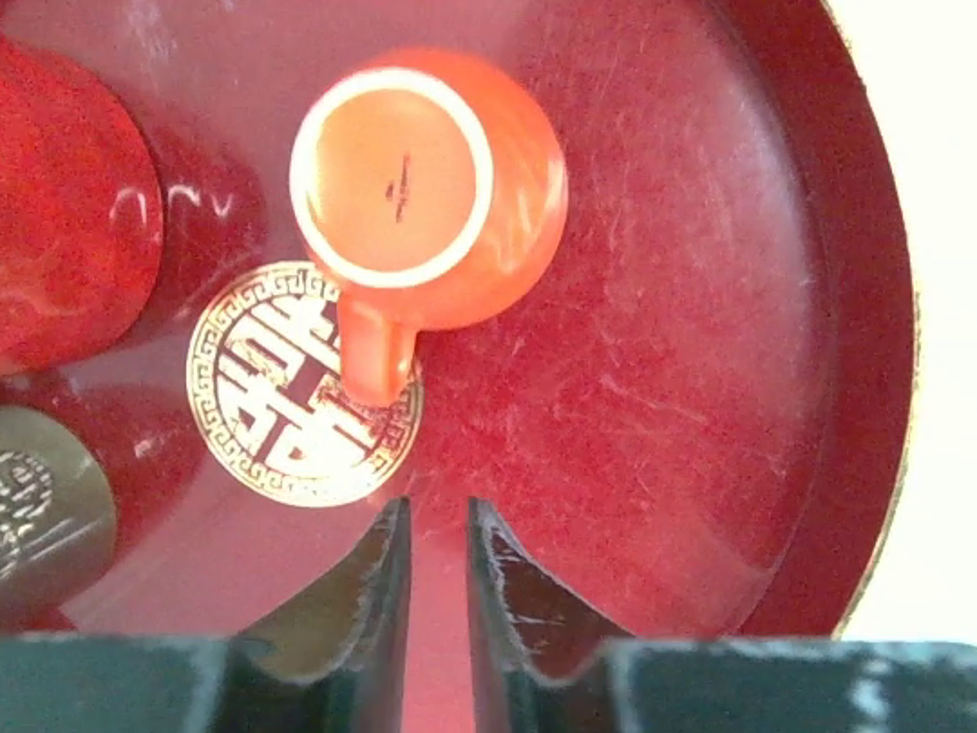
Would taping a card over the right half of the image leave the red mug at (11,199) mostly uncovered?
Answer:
Yes.
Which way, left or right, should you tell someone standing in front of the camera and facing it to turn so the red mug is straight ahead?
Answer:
Right.
